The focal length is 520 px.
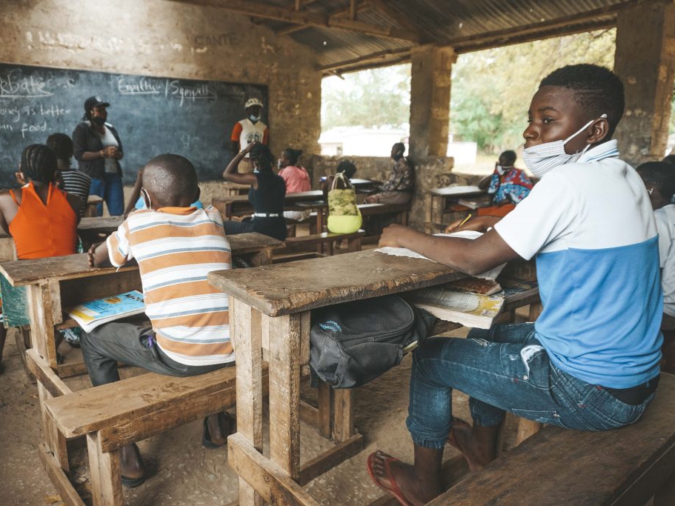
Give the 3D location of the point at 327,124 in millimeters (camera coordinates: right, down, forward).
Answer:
(-743, -9066, 36649)

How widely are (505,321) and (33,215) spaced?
273 cm

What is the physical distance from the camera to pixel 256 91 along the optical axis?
8978mm

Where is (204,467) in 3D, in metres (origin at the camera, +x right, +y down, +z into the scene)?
(-0.57, 0.92, 2.23)

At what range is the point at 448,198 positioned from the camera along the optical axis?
6007 mm

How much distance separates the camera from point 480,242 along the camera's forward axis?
138 centimetres

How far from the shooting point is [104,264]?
6.70ft

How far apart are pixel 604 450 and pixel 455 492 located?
1.47ft

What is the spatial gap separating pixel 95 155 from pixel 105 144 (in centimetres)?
26

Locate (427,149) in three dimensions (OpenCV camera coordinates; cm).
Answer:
(138, -160, 802)

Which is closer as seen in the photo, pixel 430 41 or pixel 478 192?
pixel 478 192

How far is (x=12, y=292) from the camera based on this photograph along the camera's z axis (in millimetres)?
2391

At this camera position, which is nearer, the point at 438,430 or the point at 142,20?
the point at 438,430

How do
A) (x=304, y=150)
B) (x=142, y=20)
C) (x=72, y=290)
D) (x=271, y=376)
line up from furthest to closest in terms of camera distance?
(x=304, y=150) > (x=142, y=20) > (x=72, y=290) > (x=271, y=376)

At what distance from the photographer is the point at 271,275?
138 centimetres

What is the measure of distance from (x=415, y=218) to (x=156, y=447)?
6.53 metres

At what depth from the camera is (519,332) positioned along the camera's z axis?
176cm

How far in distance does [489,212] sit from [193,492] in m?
3.32

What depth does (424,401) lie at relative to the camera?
5.49 ft

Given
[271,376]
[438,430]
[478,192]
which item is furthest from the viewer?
[478,192]

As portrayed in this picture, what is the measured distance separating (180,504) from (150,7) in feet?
24.9

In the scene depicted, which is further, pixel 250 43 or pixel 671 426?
pixel 250 43

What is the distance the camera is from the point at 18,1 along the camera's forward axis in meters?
6.61
